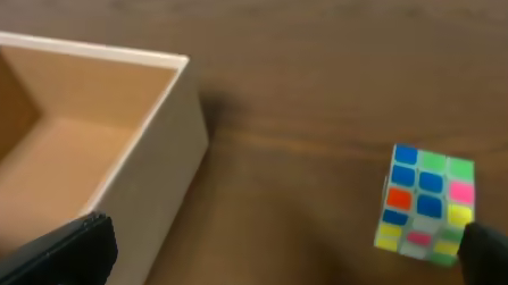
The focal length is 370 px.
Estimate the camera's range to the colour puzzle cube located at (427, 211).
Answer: 235 mm, roughly.
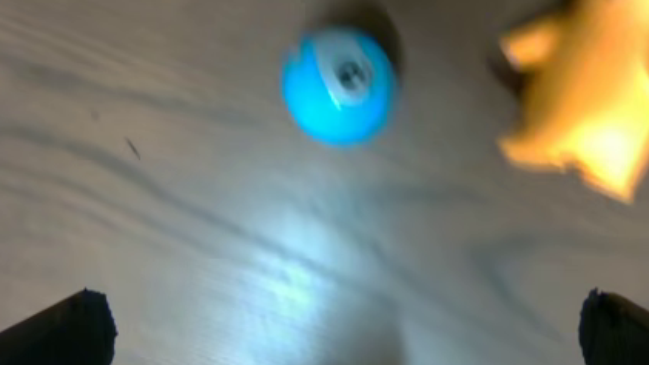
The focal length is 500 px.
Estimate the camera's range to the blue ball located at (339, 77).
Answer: 237 mm, roughly.
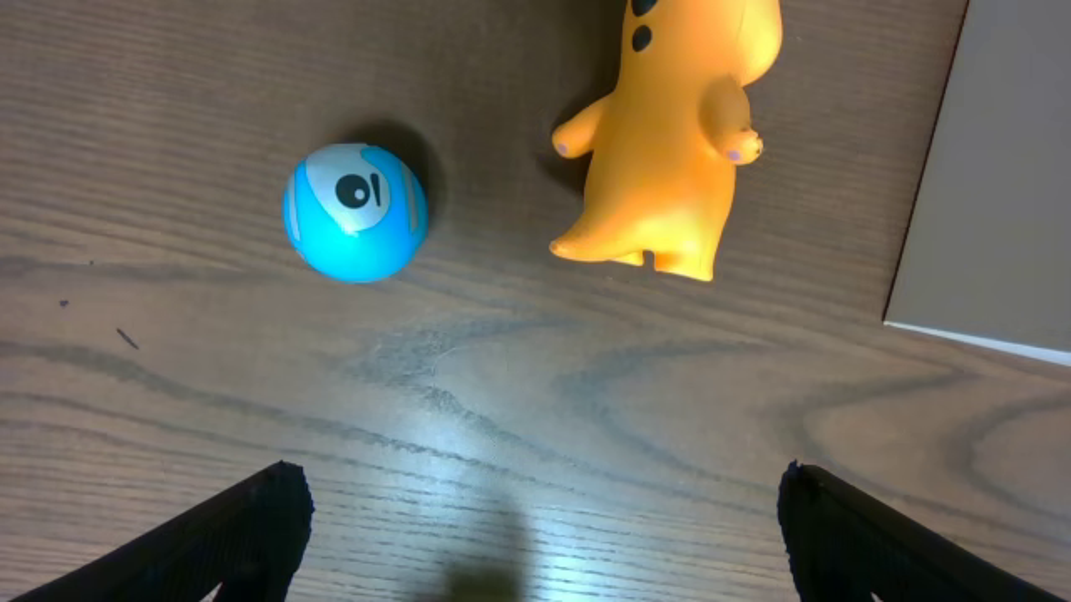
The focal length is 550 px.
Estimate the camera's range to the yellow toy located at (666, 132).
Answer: 209 mm, roughly.
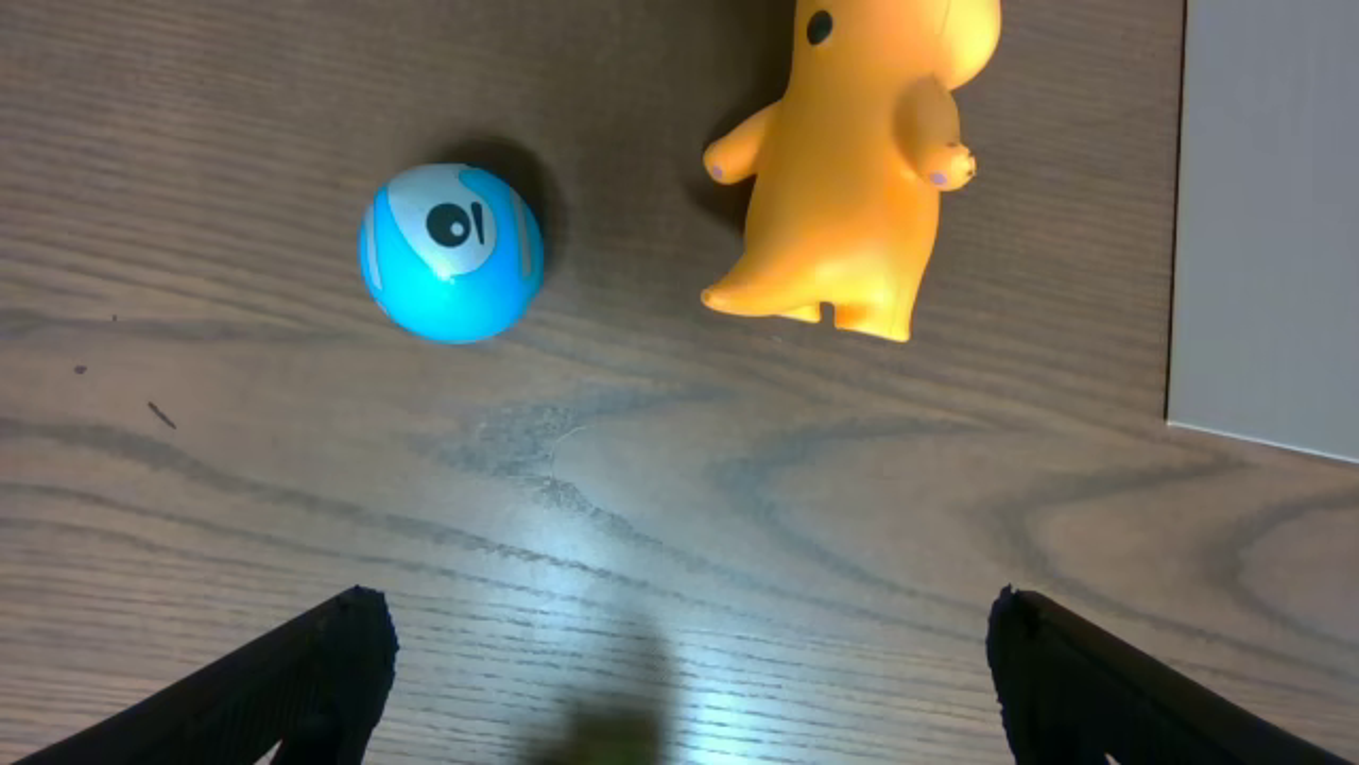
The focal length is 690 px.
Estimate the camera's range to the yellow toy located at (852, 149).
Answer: 206 mm, roughly.
